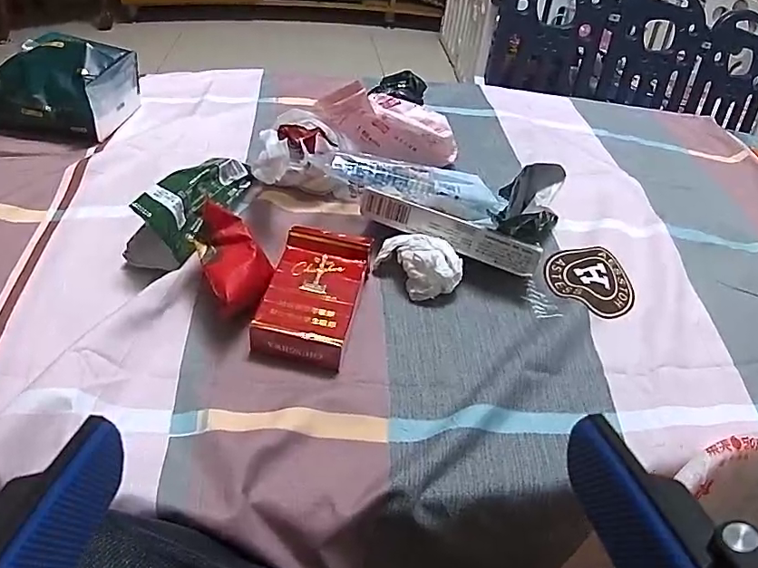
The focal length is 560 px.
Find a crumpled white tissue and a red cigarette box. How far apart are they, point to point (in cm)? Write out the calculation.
Crumpled white tissue: at (421, 266), depth: about 36.9 cm
Red cigarette box: at (309, 289), depth: about 34.8 cm
Gap in the image plane: about 7.4 cm
Depth gap = 36.9 - 34.8 = 2.1 cm
Straight-line distance = sqrt(gap in the image plane^2 + depth gap^2) = sqrt(7.4^2 + 2.1^2) = 7.7 cm
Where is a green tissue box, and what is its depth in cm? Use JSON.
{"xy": [63, 83], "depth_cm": 47.5}
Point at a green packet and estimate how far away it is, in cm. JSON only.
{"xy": [182, 206], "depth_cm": 37.0}
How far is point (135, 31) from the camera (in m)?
2.130
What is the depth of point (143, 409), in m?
0.289
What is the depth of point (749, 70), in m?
1.500
